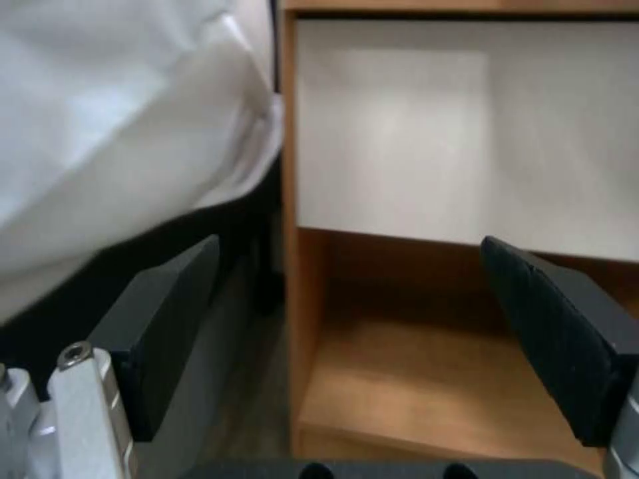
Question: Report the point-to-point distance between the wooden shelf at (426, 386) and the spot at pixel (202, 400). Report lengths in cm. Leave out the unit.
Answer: 34

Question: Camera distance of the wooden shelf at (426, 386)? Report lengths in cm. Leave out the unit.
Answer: 48

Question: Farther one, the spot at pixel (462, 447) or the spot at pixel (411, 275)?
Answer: spot at pixel (411, 275)

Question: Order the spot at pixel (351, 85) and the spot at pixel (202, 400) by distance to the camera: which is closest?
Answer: spot at pixel (351, 85)

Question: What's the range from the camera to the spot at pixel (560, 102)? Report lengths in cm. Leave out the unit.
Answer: 24

